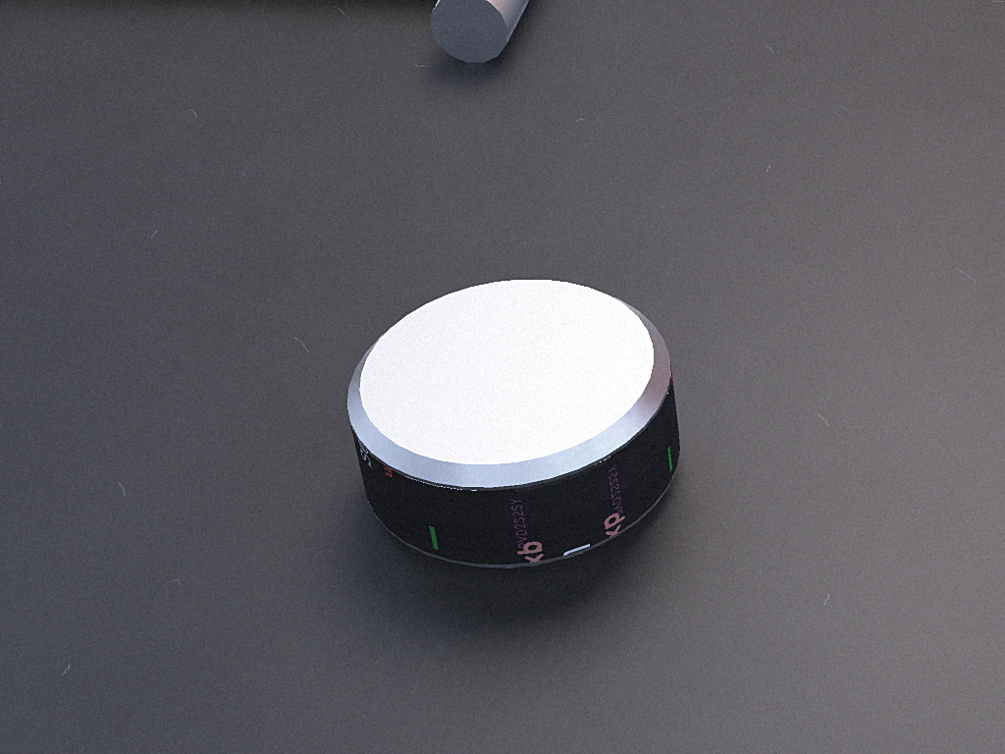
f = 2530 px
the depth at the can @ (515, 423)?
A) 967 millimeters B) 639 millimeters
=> B
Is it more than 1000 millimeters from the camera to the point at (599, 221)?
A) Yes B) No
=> B
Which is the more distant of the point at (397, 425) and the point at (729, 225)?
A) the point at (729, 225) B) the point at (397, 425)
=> A
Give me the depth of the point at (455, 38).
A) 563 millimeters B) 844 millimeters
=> B
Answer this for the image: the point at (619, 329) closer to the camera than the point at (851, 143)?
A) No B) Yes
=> B
